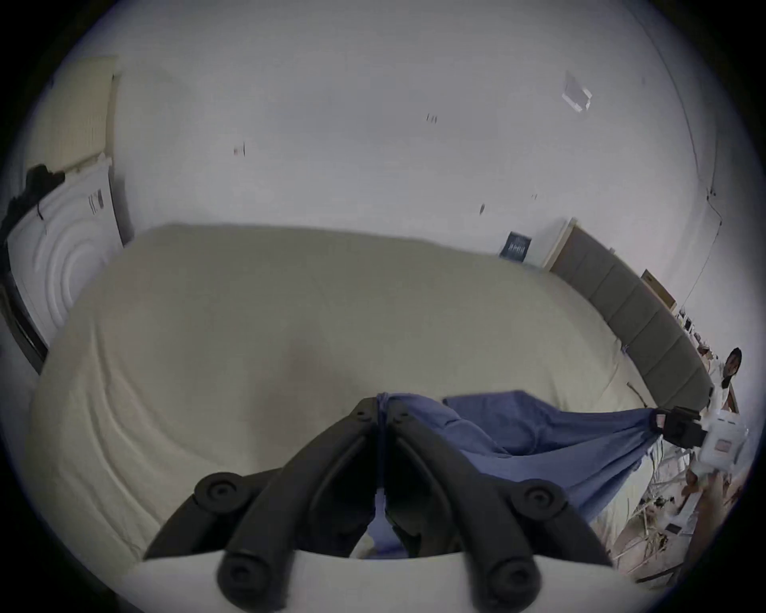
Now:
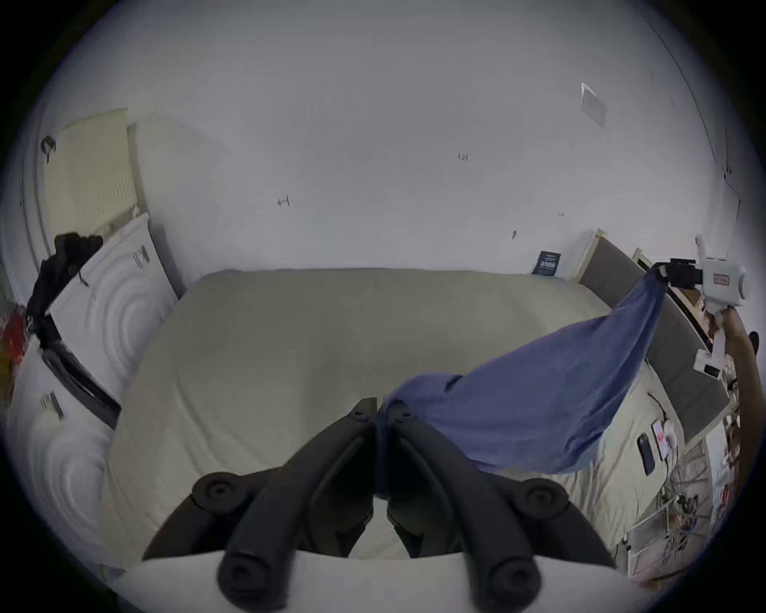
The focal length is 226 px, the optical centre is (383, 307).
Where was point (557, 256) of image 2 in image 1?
[527, 241]
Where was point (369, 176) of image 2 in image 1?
[331, 128]
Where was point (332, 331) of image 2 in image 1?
[263, 276]
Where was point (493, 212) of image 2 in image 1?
[460, 181]
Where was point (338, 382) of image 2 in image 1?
[253, 326]
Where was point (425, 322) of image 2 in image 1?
[371, 277]
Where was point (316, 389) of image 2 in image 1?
[227, 331]
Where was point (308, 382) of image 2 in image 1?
[220, 323]
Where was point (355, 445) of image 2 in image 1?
on the gripper
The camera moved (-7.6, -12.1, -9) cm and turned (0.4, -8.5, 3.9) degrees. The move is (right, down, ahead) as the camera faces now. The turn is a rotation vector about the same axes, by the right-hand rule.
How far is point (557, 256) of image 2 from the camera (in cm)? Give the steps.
Match in image 1: (527, 241)
Lens distortion: too large to triangulate
Estimated depth ≈ 98.5 cm
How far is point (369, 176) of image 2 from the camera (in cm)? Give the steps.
Match in image 1: (331, 128)
Lens distortion: too large to triangulate
Estimated depth ≈ 69.8 cm
